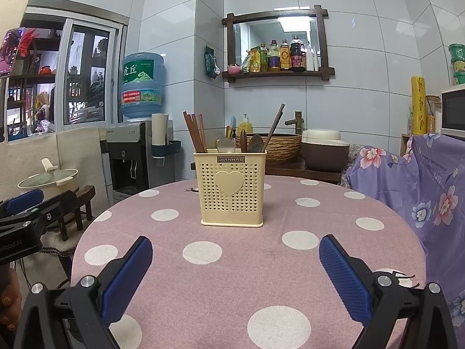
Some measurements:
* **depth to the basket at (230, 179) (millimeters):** 403
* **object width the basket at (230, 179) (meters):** 0.130
